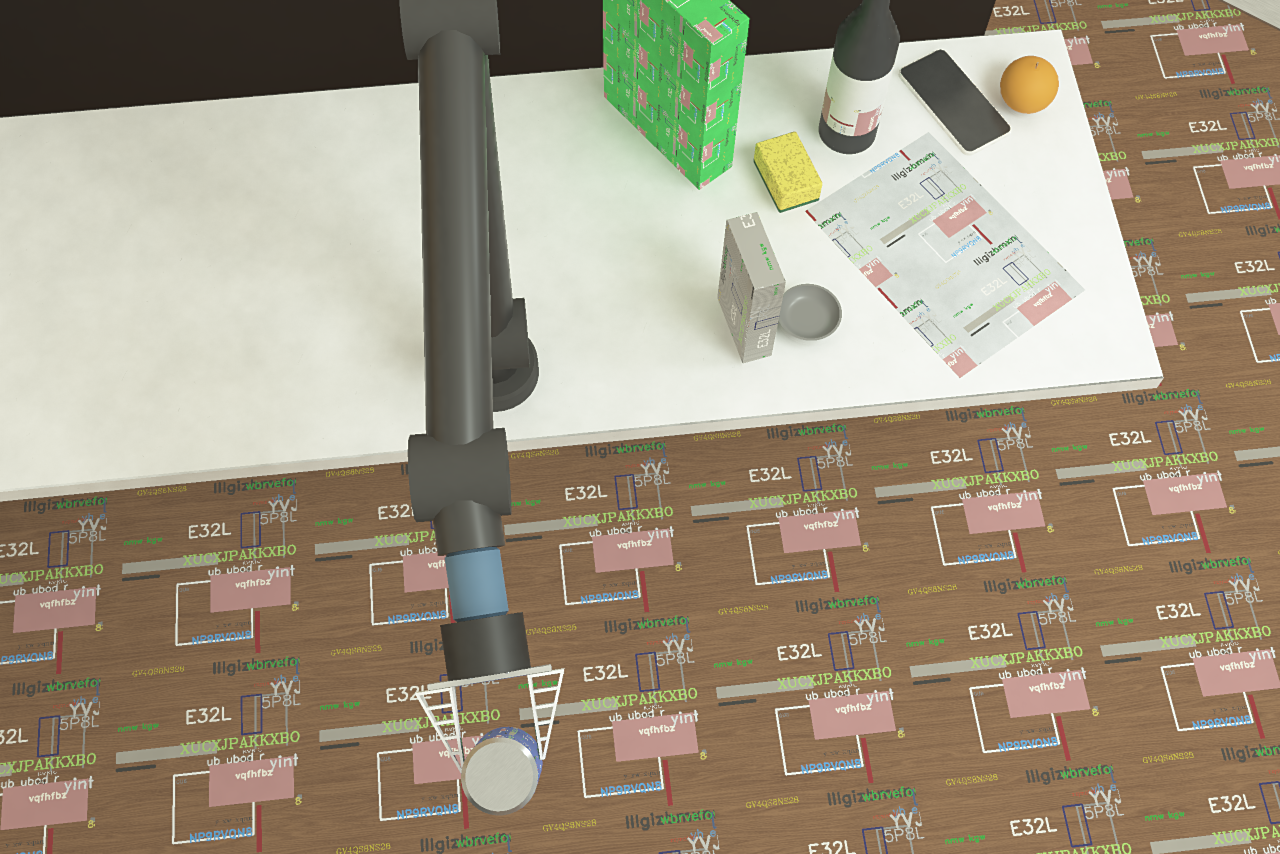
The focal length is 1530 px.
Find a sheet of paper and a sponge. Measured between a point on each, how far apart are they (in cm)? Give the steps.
Sheet of paper: at (945, 253), depth: about 192.0 cm
Sponge: at (787, 172), depth: about 192.3 cm
Offset in the image plane: about 22.4 cm
Depth offset = 192.3 - 192.0 = 0.3 cm
Total distance = sqrt(offset in the image plane^2 + depth offset^2) = sqrt(22.4^2 + 0.3^2) = 22.4 cm
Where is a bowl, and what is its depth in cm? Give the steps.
Pixel: (810, 312)
Opposite edges: (806, 339), (816, 285)
Size in the image = sqrt((816 - 806)^2 + (339 - 285)^2) = 55 px
Physical size: about 7.1 cm
Depth = focal length * physical size / size in the image = 1530 * 7.1 / 55 = 197.5 cm
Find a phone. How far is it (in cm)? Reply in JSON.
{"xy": [954, 102], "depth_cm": 201.2}
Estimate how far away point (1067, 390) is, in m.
1.851
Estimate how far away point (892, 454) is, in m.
2.488
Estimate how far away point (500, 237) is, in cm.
162.0
